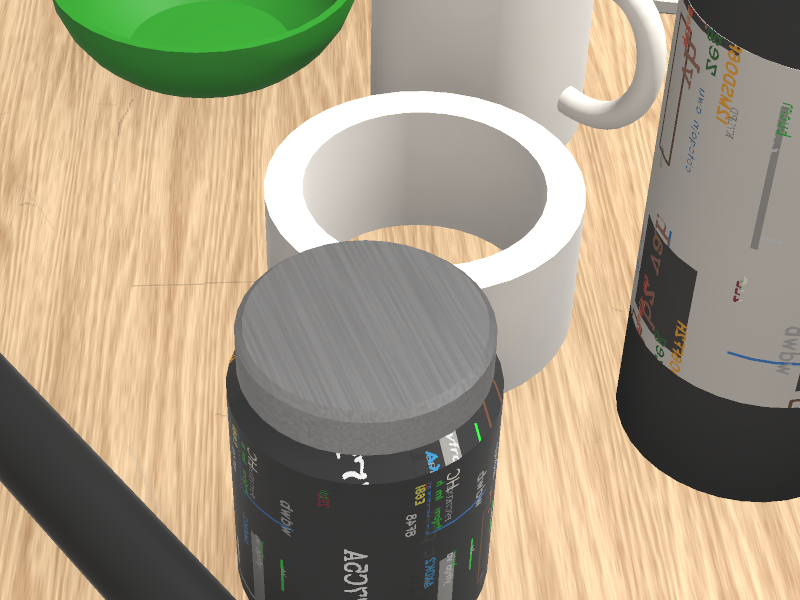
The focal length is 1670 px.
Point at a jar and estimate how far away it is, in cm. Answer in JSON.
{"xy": [364, 427], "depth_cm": 38.1}
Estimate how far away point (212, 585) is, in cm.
43.2
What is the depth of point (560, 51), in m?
0.58
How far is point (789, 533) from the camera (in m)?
0.48
